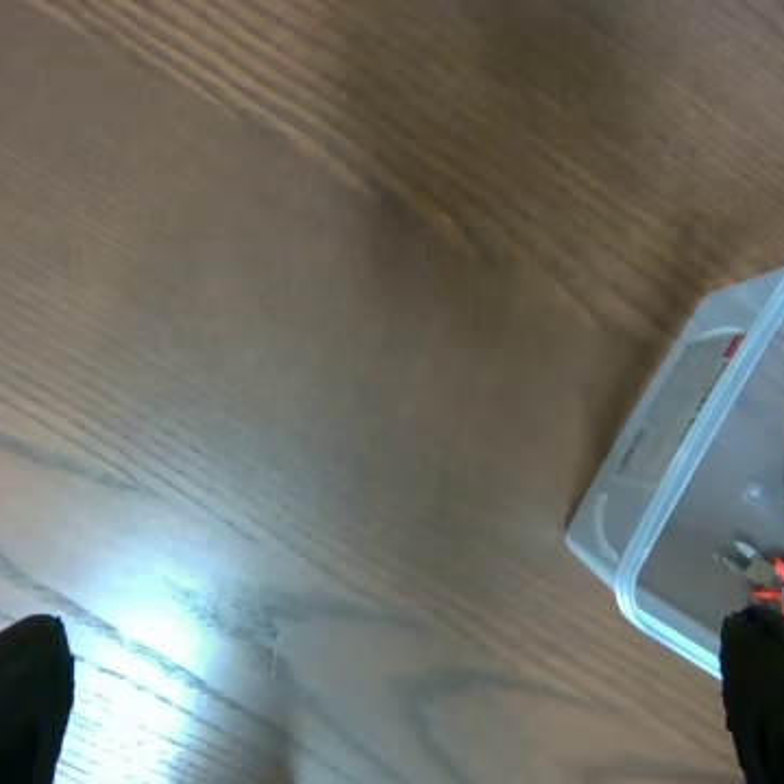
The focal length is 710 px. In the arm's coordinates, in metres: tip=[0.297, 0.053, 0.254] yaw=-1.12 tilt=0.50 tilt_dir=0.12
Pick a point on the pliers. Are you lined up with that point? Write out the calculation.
Pliers: pixel (761, 569)
Going straight down, the gripper lands at: (324, 465)
Offset right in the image ≈ 0.243 m
Offset up in the image ≈ -0.059 m
Image right, in the arm's axes = (cos(yaw), sin(yaw)) = (cos(-1.12), sin(-1.12)) = (0.436, -0.900)
Image up, in the arm's axes = (-sin(yaw), cos(yaw)) = (0.900, 0.436)
Move = offset right · image right + offset up · image up = 0.243 · (0.436, -0.900) + (-0.059) · (0.900, 0.436) = (0.053, -0.244) m
Goal = tip + move = (0.297, 0.053) + (0.053, -0.244) = (0.350, -0.191) m
Length of the move = √(0.053² + (-0.244)²) = 0.250 m
Lined up (within 0.02 m)? 0.250 ≥ 0.02, so no
